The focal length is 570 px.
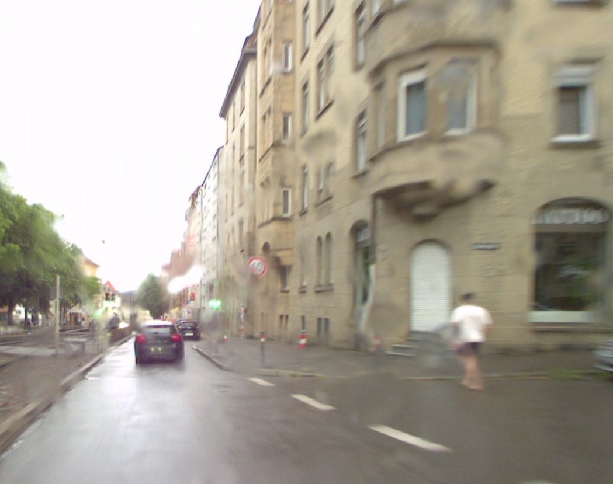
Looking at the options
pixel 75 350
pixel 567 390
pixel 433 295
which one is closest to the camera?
pixel 567 390

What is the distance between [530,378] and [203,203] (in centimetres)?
6071

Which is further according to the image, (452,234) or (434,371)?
(452,234)

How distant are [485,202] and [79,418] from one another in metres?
11.5

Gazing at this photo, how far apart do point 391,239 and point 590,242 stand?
218 inches

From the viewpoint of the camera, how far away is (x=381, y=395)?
10600 mm

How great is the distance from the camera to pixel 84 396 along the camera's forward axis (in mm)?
10259

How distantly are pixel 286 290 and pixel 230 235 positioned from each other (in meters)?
20.0

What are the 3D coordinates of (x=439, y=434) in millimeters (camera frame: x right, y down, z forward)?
(1556, 2370, 7500)

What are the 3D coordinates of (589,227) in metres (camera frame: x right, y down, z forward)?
(6.59, -0.20, 16.67)

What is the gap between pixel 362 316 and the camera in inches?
780

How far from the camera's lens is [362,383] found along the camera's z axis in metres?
12.1

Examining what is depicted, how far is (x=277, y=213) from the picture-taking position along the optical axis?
27.3m

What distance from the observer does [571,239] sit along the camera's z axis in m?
19.2

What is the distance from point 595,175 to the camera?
54.2 feet

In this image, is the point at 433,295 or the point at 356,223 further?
the point at 356,223

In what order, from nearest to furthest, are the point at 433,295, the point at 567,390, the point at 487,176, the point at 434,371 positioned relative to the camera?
1. the point at 567,390
2. the point at 434,371
3. the point at 487,176
4. the point at 433,295

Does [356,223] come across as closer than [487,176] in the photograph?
No

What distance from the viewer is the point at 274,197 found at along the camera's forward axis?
27.3 meters

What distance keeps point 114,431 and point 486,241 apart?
37.1 ft

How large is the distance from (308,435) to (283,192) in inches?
926

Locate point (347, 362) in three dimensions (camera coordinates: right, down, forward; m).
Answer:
(0.95, 3.09, 15.32)

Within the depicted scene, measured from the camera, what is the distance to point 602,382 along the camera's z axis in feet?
38.3
